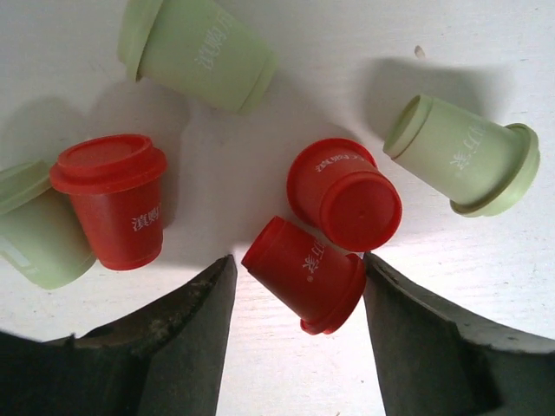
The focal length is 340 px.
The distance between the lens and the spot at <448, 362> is 2.6 in.
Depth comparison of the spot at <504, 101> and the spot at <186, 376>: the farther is the spot at <504, 101>.
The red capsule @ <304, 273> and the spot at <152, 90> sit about 3.4 in from each other.
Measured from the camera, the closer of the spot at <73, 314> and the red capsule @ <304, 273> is the red capsule @ <304, 273>.
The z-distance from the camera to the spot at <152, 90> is 4.8 in.
